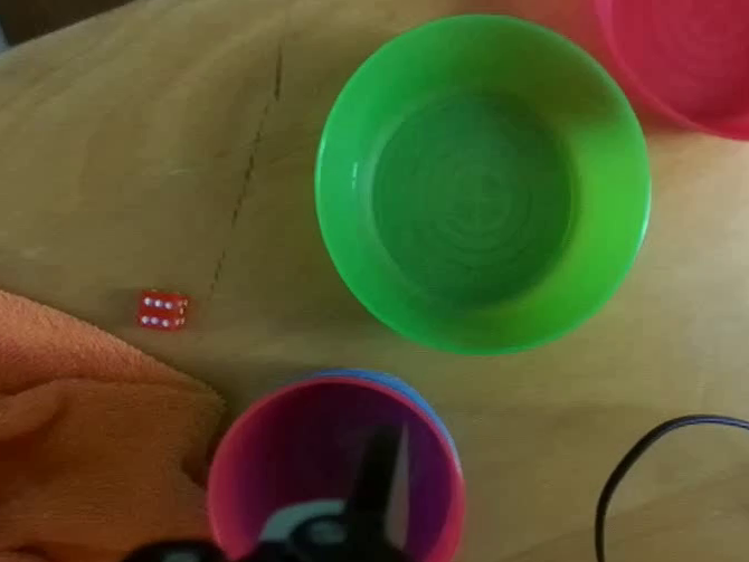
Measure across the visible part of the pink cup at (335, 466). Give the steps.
Actual size ≈ 7.4 cm
Opposite edges: (214, 459), (460, 474)
Apparent size = √((460 − 214)² + (474 − 459)²) = 246 px
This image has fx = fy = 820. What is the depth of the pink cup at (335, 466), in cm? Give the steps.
Distance = focal length × actual size ÷ apparent size = 820 × 7.4 ÷ 246 = 24.7 cm
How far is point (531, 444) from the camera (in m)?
0.351
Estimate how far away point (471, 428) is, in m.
0.349
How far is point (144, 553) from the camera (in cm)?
10.7
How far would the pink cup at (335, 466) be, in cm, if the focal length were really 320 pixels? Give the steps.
Distance = focal length × actual size ÷ apparent size = 320 × 7.4 ÷ 246 = 9.6 cm
